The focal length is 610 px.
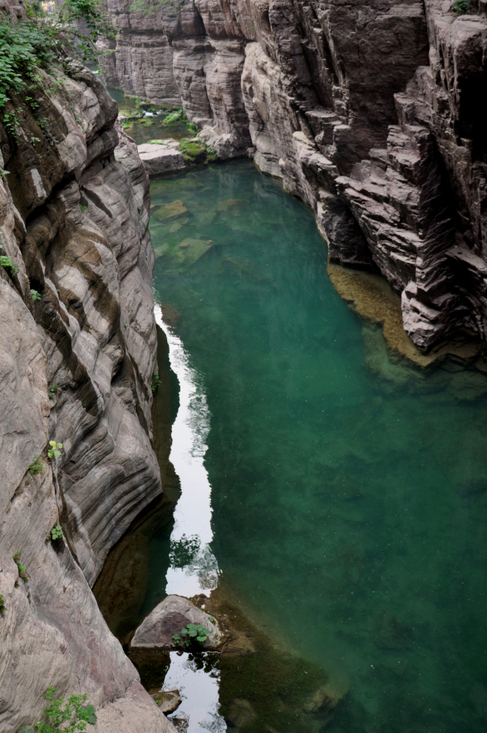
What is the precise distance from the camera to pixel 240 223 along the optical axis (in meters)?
20.5

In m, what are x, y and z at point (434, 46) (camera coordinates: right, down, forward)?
(3.53, -5.93, 11.09)

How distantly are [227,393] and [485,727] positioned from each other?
23.7 ft

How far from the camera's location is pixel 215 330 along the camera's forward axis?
14607 mm

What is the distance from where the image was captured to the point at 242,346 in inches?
545

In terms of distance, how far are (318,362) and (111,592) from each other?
6607mm

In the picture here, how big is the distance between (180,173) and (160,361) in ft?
46.8

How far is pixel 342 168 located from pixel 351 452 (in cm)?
792

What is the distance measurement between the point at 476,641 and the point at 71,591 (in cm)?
502

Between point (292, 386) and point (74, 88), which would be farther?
point (292, 386)

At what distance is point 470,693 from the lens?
7.00m

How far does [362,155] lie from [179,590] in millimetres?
10786

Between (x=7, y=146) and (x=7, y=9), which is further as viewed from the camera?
(x=7, y=9)

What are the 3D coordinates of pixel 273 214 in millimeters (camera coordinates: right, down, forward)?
(1037, -5185, 20631)

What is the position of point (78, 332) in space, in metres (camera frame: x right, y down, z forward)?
(-2.23, -0.46, 8.21)

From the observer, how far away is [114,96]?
3657 cm

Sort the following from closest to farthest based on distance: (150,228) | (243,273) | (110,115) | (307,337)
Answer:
(110,115) → (307,337) → (243,273) → (150,228)

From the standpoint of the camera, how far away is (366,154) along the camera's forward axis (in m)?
14.4

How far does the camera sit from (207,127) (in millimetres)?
28262

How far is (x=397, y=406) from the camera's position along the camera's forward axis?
1132 cm

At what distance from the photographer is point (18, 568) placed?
485 cm

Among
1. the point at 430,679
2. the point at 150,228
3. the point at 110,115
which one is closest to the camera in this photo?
the point at 430,679

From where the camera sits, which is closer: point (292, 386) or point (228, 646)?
point (228, 646)
